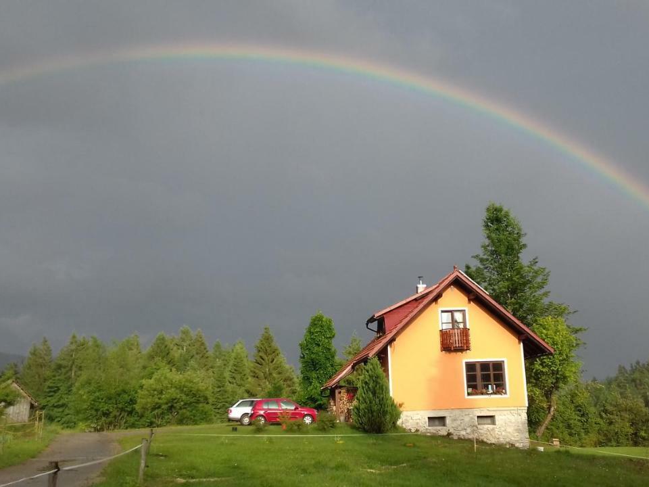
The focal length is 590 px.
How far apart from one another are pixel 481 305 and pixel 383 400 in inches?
383

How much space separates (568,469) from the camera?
21127mm

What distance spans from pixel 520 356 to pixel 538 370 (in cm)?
1182

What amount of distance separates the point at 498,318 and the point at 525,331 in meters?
1.72

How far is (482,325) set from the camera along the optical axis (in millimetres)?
33977

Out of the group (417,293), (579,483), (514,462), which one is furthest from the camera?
(417,293)

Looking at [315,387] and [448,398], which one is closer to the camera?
[448,398]

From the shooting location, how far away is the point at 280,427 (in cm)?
3314

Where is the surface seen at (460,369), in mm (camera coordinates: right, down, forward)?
(7769, 7207, 33086)

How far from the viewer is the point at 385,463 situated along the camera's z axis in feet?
66.1

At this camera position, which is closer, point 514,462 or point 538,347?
point 514,462

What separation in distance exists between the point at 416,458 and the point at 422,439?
20.5 ft

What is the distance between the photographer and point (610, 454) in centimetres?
3161

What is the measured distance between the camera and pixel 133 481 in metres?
15.4

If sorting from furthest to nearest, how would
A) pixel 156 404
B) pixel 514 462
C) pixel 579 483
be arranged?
pixel 156 404 → pixel 514 462 → pixel 579 483

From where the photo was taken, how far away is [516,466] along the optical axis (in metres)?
20.7

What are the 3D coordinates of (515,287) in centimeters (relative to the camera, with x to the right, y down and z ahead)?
(1676, 387, 5072)

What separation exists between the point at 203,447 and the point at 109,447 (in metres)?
6.39

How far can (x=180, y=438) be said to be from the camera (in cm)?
2877

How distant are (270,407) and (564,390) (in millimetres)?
26621

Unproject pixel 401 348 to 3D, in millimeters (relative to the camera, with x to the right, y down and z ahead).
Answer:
(4427, 6014, 33271)

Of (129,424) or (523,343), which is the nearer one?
(523,343)

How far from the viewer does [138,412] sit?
50259 millimetres
